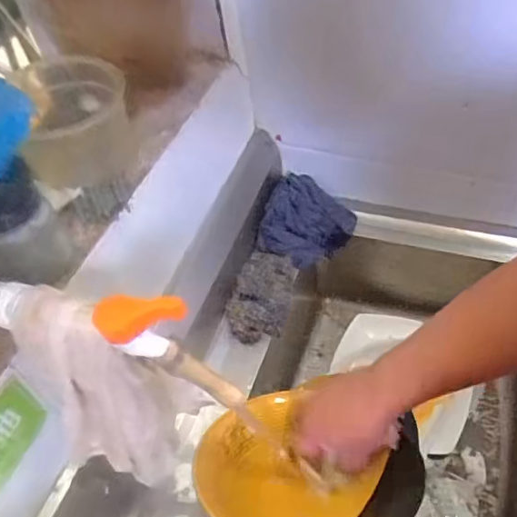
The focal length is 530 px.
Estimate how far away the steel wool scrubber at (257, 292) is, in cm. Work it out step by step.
Edge pixels: (275, 254), (245, 344)
Real size ≈ 15.0 cm
Apparent size = sqrt((275 - 245)^2 + (344 - 254)^2) = 95 px
Distance = focal length * real size / apparent size = 530 * 15.0 / 95 = 83.7 cm
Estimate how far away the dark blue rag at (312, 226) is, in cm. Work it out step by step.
Edge pixels: (267, 200), (350, 237)
Real size ≈ 15.7 cm
Apparent size = sqrt((350 - 267)^2 + (237 - 200)^2) = 91 px
Distance = focal length * real size / apparent size = 530 * 15.7 / 91 = 91.4 cm
